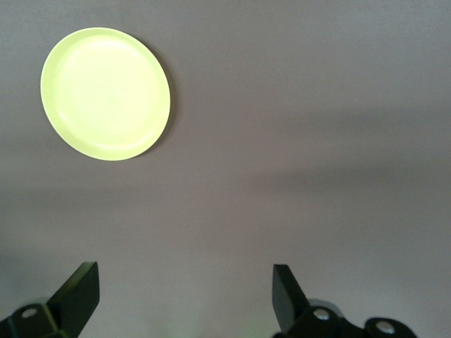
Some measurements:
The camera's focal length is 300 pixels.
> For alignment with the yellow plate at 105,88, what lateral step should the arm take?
left by 13.6 centimeters
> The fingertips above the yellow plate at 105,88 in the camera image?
no
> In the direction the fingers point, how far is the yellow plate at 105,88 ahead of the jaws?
approximately 28.3 centimeters
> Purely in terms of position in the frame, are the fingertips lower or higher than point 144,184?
lower
